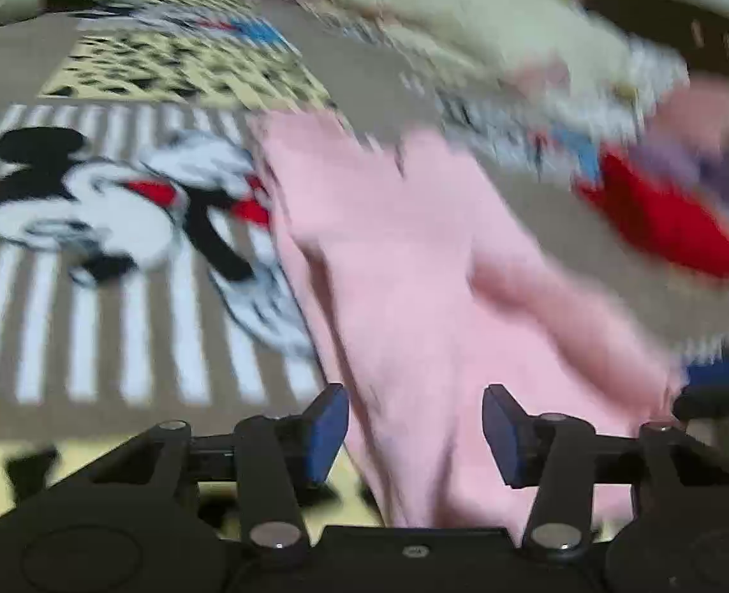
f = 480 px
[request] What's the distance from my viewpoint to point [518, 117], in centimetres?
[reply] 75.8
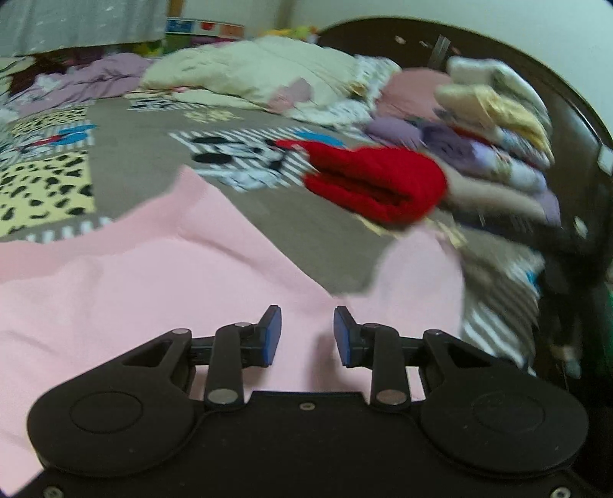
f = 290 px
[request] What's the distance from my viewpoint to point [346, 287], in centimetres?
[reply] 25.0
